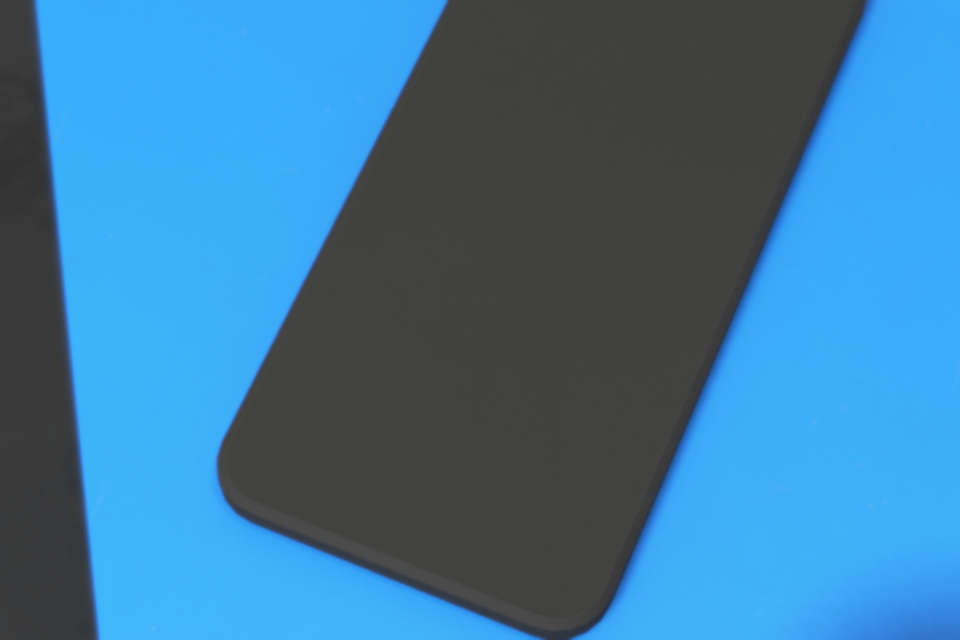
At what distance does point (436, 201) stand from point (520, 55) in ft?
0.117

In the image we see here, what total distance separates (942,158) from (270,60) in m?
0.131

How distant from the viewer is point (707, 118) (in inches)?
19.65

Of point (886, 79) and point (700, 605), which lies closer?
point (700, 605)

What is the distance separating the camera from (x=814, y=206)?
1.641 ft

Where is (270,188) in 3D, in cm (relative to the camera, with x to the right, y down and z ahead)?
(-4.0, -2.5, 50.1)

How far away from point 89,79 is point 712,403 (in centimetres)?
13.6

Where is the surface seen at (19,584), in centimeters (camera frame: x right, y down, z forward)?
(-16.4, 9.4, 94.4)

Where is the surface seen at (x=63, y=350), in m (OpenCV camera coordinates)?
(-0.155, 0.011, 0.985)

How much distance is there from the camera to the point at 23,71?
1039 mm

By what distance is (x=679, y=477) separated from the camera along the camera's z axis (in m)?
0.475

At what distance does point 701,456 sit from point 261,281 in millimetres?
88

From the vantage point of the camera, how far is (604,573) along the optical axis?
1.504ft

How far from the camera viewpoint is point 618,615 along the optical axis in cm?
46.4

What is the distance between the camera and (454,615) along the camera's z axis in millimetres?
463

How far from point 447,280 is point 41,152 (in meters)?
0.567

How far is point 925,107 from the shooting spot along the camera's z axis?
510 mm

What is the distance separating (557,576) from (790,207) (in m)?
0.090

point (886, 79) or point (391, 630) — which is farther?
point (886, 79)

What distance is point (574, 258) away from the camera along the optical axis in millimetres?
486
